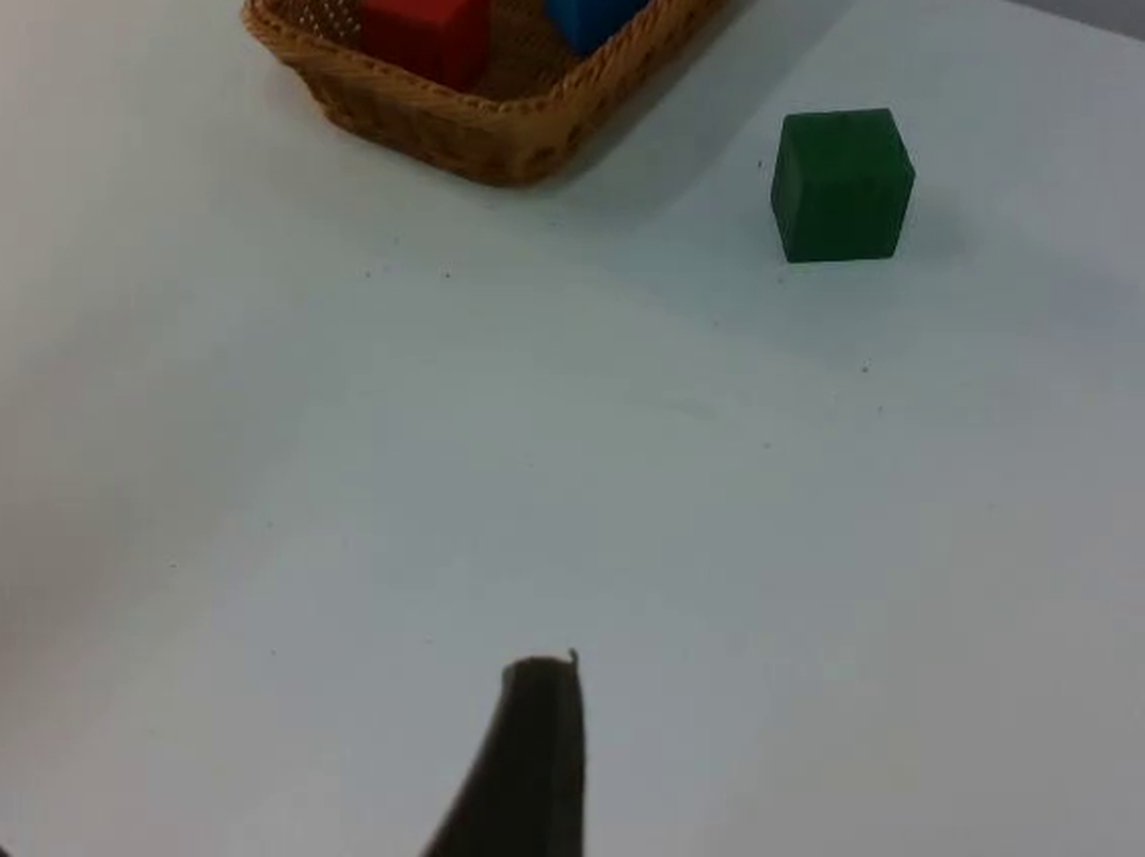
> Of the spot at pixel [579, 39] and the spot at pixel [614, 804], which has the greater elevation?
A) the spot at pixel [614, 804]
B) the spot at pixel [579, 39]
B
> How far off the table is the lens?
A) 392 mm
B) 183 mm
A
